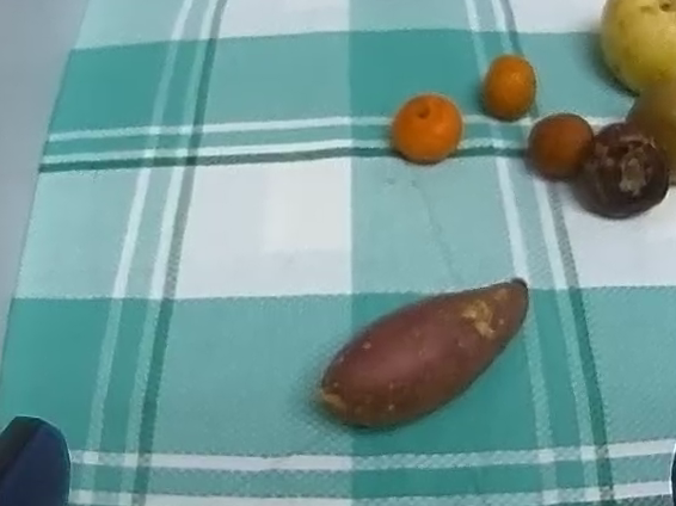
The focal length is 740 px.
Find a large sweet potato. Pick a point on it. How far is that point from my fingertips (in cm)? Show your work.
Where the fingertips would meet: at (364, 409), depth ≈ 13.1 cm
Large sweet potato: at (424, 353), depth ≈ 25.0 cm
Ahead = object depth − fingertip depth = 25.0 − 13.1 = 11.9 cm
Right of the fingertips ≈ 2.0 cm
Down from the fingertips ≈ 1.2 cm
Straight-line distance = √(ahead² + right² + down²) = √(11.9² + 2.0² + 1.2²) = 12.1 cm
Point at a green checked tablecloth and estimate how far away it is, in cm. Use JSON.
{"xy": [376, 264], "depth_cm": 31.3}
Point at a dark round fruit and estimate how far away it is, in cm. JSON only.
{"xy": [627, 171], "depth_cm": 30.8}
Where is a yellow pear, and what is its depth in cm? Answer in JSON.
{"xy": [657, 31], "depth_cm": 34.6}
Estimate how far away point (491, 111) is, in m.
0.361
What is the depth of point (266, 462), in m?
0.259
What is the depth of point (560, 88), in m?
0.382
